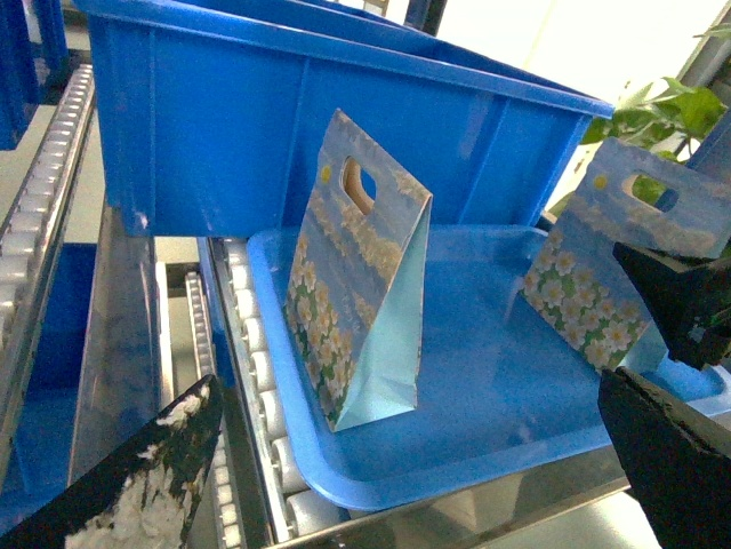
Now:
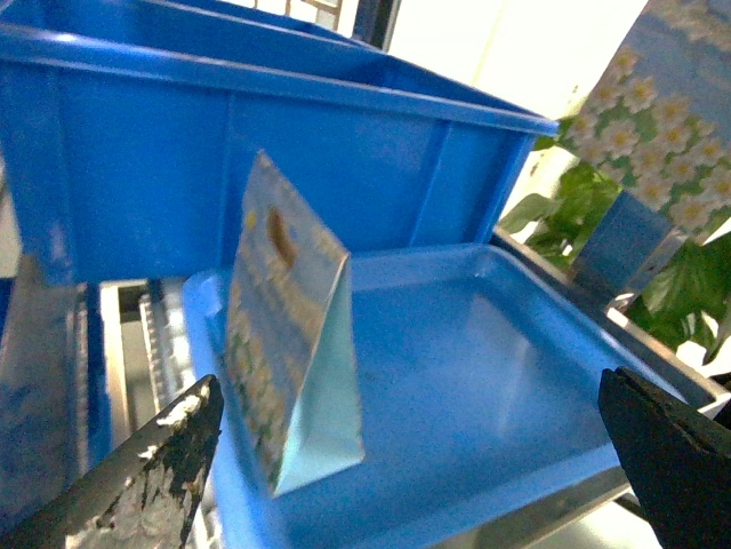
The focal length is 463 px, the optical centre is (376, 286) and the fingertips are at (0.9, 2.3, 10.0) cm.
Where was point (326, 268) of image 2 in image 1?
[408, 207]
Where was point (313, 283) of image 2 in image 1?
[393, 222]
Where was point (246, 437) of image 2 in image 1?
[308, 378]
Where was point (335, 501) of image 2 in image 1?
[387, 440]
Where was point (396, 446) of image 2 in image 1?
[446, 399]
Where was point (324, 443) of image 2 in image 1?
[383, 387]
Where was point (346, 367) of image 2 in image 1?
[414, 311]
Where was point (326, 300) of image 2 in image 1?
[404, 238]
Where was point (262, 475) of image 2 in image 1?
[323, 411]
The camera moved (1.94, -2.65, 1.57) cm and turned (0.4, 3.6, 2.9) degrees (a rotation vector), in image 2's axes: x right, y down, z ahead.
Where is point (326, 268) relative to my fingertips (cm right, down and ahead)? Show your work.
In image 1: (408, 207)
Lens distortion: small
Without the rotation = (408, 207) rotated by (-0.4, -3.6, -2.9) degrees = (375, 210)
Disparity in y = 210 − 268 = -58 px
Pixels from centre = 210 − 286 = -76 px
Depth = (focal length × move down − pixels from centre × move ahead) / disparity = (463 × (-2.65) − (-76) × 1.57) / (-58) = (-1226.95 − (-119.32)) / (-58) = -1107.63 / (-58) = 19.1 cm
Right of the camera = (x − centre x) × depth / focal length = (326 − 376) × 19.1 / 463 = -2.1 cm
Down from the camera = (y − centre y) × depth / focal length = (268 − 286) × 19.1 / 463 = -0.7 cm
From the fingertips = (right, down, depth) − fingertips = (-2.1, -0.7, 19.1) − (0.9, 2.3, 10.0) = (-3.0, -3.0, 9.1) cm
Between the fingers? no
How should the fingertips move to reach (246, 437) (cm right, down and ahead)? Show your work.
In image 1: (308, 378)
Lens distortion: small
Without the rotation = (308, 378) rotated by (-0.4, -3.6, -2.9) degrees = (283, 387)
Disparity in y = 387 − 437 = -50 px
Pixels from centre = 387 − 286 = 101 px
Depth = (focal length × move down − pixels from centre × move ahead) / disparity = (463 × (-2.65) − 101 × 1.57) / (-50) = (-1226.95 − 158.57) / (-50) = -1385.52 / (-50) = 27.7 cm
Right of the camera ≈ -7.9 cm
Down from the camera ≈ 9.2 cm
From the fingertips = (right, down, depth) − fingertips = (-7.9, 9.2, 27.7) − (0.9, 2.3, 10.0) = (-8.8, 6.9, 17.7) cm
Between the fingers? no
